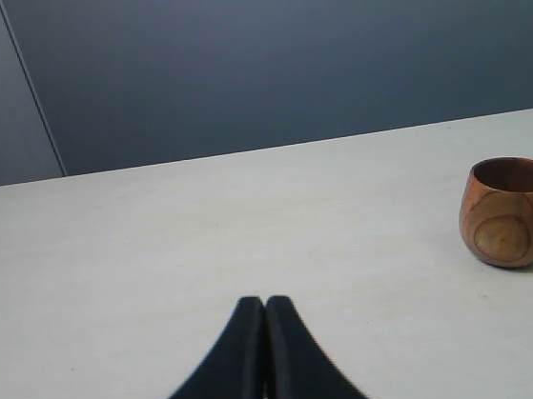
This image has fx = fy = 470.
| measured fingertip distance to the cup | 31.0 cm |
